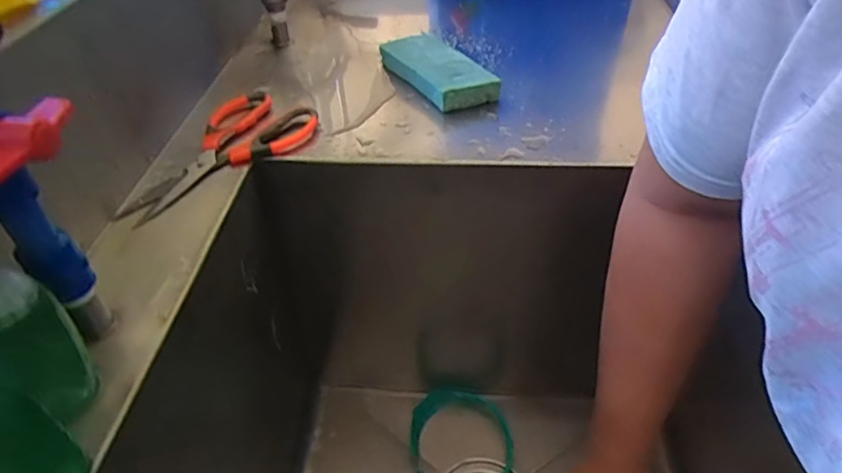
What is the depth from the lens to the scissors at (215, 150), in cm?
49.5
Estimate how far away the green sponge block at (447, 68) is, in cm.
60.3
